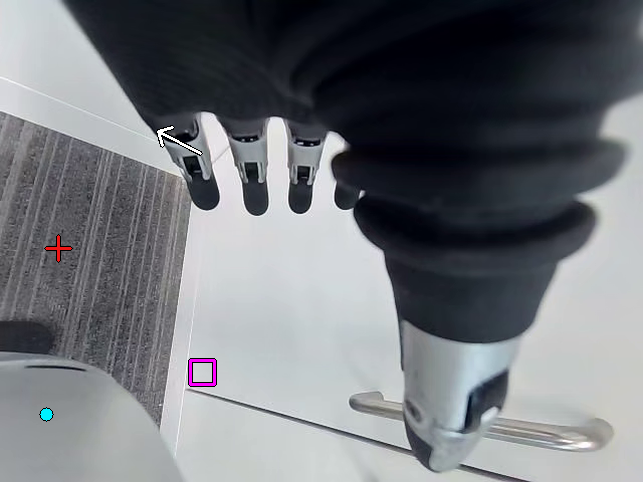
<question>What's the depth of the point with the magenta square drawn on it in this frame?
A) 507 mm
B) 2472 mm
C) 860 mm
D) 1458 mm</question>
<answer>A</answer>
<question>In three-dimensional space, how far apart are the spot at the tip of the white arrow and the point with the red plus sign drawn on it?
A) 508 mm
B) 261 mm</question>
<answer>A</answer>
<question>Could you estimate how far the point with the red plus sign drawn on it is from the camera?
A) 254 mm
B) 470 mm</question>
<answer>B</answer>
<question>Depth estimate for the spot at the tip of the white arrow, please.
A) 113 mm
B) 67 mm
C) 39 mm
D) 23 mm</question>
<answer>A</answer>
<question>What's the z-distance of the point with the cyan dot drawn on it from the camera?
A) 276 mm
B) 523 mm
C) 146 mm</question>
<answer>C</answer>
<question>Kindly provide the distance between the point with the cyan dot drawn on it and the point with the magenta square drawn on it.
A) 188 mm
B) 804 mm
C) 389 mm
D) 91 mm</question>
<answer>C</answer>
